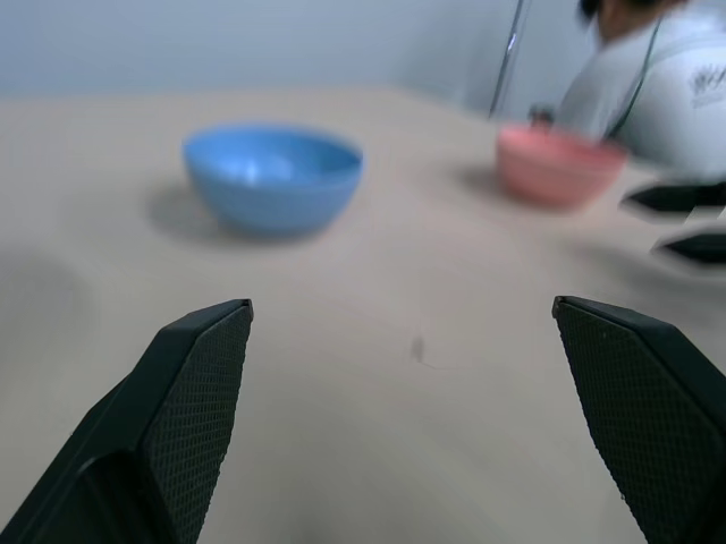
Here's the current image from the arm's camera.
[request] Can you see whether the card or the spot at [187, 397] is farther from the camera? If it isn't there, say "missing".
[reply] missing
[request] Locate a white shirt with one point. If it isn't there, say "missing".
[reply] [652, 79]
